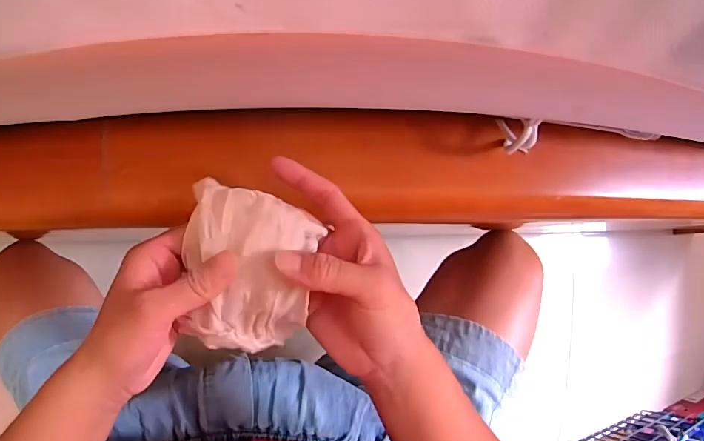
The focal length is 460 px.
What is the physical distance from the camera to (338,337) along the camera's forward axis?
0.282m

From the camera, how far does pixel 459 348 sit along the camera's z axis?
1.587 ft

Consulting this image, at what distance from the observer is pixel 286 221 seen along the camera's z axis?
260 mm

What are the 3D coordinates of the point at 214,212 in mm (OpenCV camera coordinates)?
(-78, -4, 251)

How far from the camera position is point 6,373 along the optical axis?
387mm

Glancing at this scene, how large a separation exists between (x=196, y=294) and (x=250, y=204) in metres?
0.060

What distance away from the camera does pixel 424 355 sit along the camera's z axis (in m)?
0.269

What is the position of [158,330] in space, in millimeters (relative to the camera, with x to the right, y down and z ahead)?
(-101, 60, 222)

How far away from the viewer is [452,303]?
1.728 ft

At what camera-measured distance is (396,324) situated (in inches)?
9.96

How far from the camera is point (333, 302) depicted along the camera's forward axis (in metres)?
0.295

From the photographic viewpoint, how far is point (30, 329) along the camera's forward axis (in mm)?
403

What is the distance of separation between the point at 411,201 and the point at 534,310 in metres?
0.276

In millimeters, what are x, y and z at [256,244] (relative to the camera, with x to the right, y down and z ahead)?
(-53, 13, 250)
